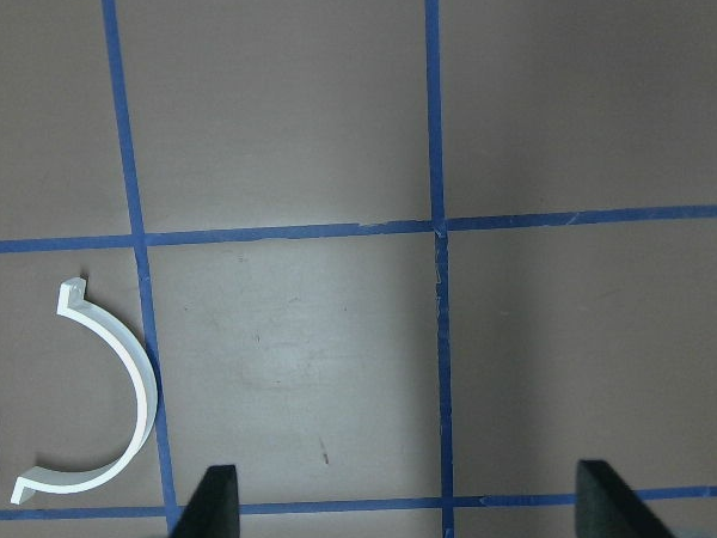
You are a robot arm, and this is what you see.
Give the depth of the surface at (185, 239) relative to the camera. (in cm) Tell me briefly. The surface at (185, 239) sits 44.3 centimetres from the camera.
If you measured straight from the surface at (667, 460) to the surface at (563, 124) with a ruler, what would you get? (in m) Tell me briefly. The surface at (563, 124) lies at a distance from the surface at (667, 460) of about 0.294 metres.
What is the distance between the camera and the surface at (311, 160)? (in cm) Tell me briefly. From the lens, the surface at (311, 160) is about 43.0 centimetres away.
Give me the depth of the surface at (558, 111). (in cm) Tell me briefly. The surface at (558, 111) sits 41.8 centimetres from the camera.
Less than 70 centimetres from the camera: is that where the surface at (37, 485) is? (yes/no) Yes.
